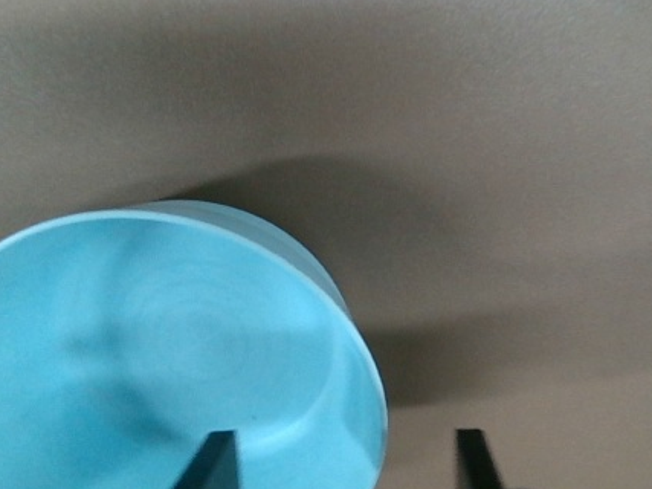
- How far is the light blue bowl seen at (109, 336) laterally from where the fingertips are? Use inches.
- Left 3.1 inches
- What's the image-vertical offset of the light blue bowl from the gripper's line in the wrist camera? Use inches.
- Up 1.0 inches
- How far in the gripper's pointing direction does the light blue bowl lie beyond the fingertips? Use inches.
- 1.2 inches
